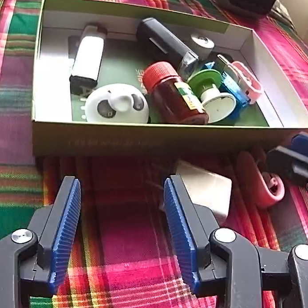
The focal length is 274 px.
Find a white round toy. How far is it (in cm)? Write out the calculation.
Pixel: (116, 104)
Endpoints: (85, 103), (147, 103)
Apparent size = 147 - 85 = 62 px
Real size ≈ 4.3 cm
Depth = focal length × real size / apparent size = 274 × 4.3 / 62 = 19.0 cm
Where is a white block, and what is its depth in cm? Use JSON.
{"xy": [207, 188], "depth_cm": 15.7}
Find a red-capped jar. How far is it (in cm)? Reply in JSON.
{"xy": [176, 97], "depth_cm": 18.5}
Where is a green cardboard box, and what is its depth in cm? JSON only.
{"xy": [165, 137], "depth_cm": 16.6}
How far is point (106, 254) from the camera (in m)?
0.14
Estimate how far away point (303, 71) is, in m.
0.35
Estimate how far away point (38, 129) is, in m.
0.14
